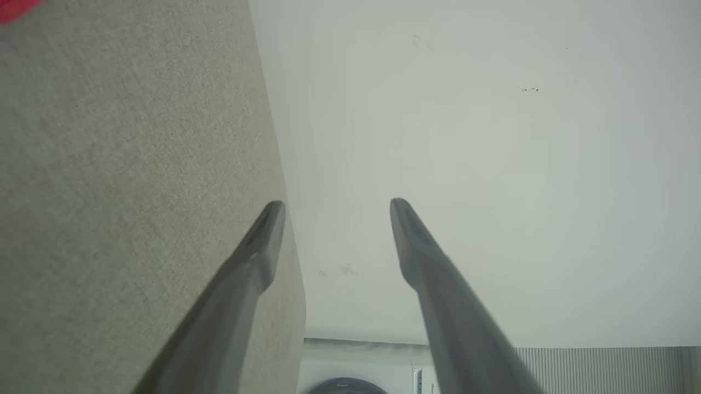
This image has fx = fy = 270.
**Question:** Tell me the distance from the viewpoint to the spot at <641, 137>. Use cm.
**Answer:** 60.3 cm

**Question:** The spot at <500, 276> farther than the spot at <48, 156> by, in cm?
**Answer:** 80.9 cm

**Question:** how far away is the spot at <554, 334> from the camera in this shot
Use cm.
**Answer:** 108.9 cm

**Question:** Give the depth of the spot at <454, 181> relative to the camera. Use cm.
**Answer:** 70.4 cm

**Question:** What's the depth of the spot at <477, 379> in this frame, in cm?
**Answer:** 5.0 cm

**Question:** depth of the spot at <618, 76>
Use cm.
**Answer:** 53.0 cm

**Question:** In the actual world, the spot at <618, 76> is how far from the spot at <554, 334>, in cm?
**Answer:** 106.5 cm

